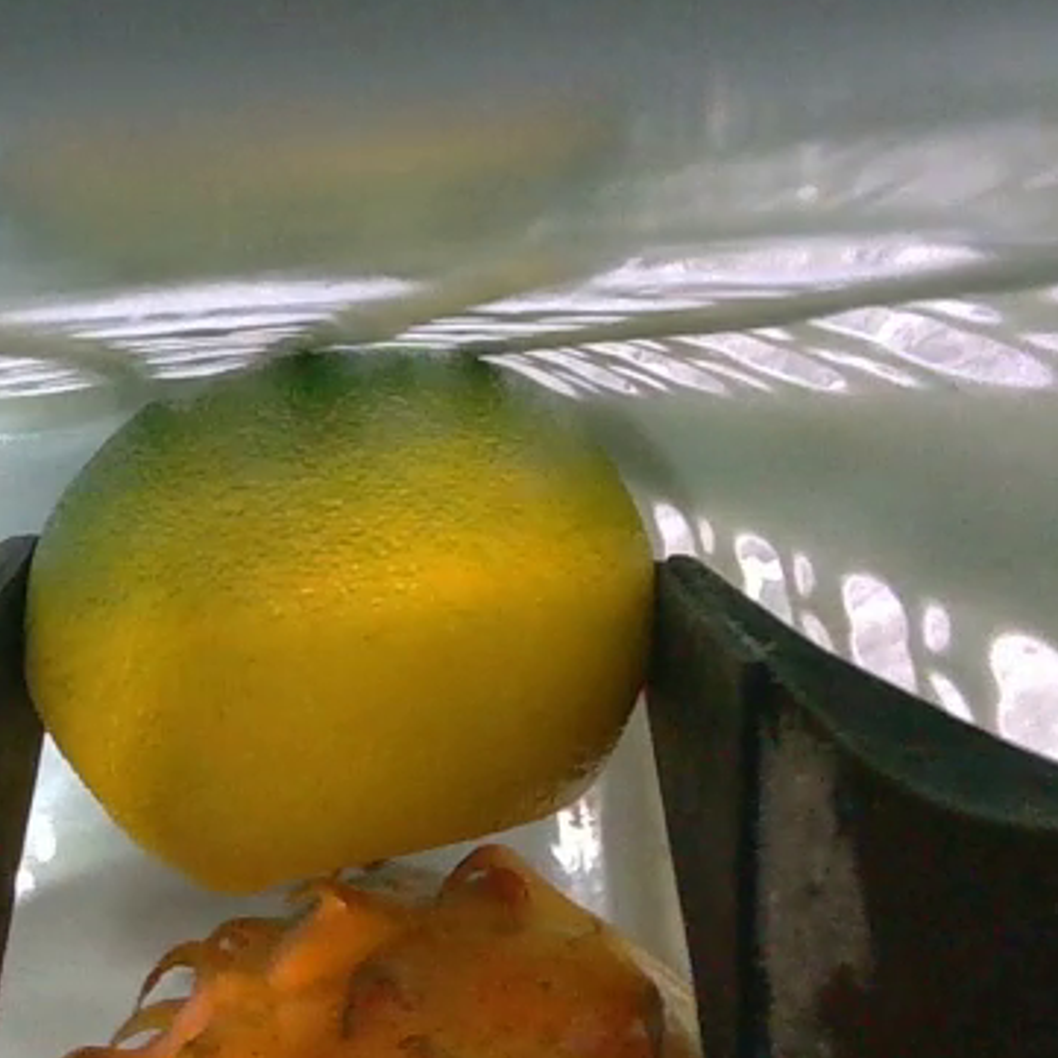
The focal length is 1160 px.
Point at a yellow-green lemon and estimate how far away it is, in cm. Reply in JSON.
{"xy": [341, 608], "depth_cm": 11.6}
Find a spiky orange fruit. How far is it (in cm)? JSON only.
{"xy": [385, 1018], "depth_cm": 12.5}
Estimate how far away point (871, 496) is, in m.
0.185
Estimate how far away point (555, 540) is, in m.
0.124
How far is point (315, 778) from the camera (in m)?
0.117
